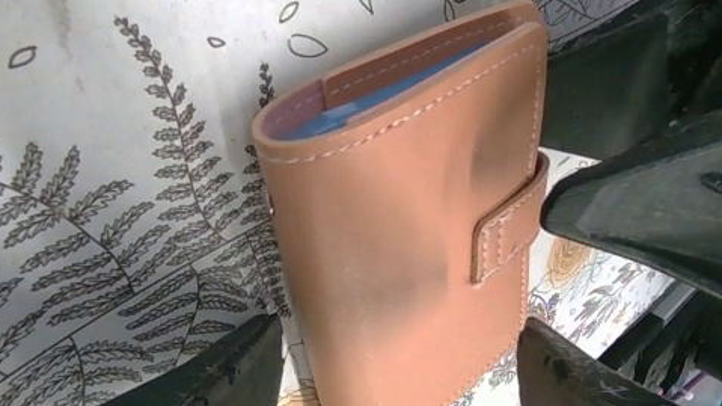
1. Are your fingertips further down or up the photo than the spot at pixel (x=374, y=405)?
up
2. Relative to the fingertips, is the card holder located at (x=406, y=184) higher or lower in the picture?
higher
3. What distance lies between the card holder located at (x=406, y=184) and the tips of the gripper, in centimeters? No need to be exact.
4 cm
